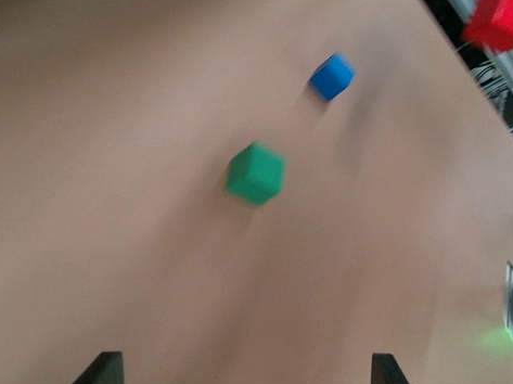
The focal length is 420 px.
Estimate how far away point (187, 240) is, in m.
0.451
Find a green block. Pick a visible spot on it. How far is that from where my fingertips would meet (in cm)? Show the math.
Where the fingertips would meet: at (249, 362), depth ~ 16.4 cm
Green block: at (256, 170), depth ~ 49.6 cm
Ahead = object depth - fingertip depth = 49.6 - 16.4 = 33.2 cm
Right of the fingertips ~ -1.2 cm
Down from the fingertips ~ -10.0 cm
Distance = sqrt(ahead**2 + right**2 + down**2) = sqrt(33.2**2 + (-1.2)**2 + (-10.0)**2) = 34.7 cm
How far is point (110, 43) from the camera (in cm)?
48.1
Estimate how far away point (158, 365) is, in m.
0.381
